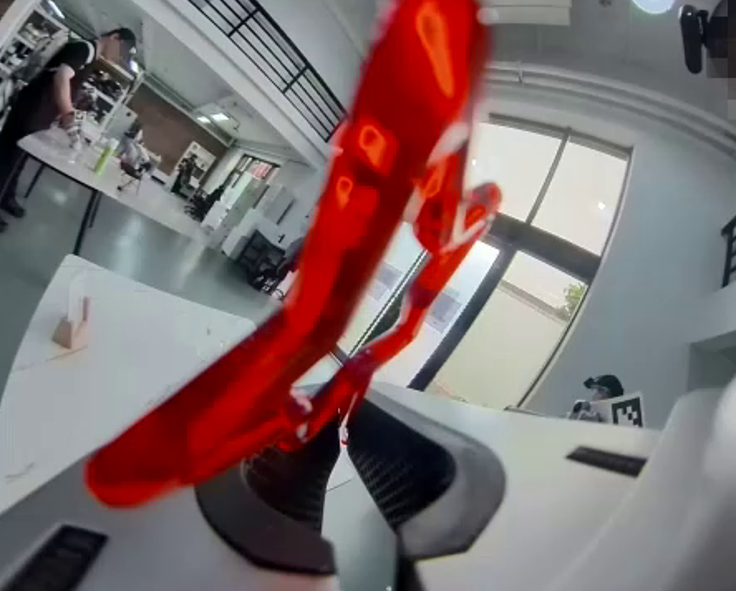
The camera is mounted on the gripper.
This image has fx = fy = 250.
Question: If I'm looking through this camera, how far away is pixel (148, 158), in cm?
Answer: 352.4 centimeters.

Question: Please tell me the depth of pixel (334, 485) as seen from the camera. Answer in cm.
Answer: 51.9 centimeters.

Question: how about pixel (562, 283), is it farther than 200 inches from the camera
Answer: No.

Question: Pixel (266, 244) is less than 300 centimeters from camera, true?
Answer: No.

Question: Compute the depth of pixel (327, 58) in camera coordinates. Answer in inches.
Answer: 134.1 inches.

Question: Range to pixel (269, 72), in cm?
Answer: 295.4 centimeters.

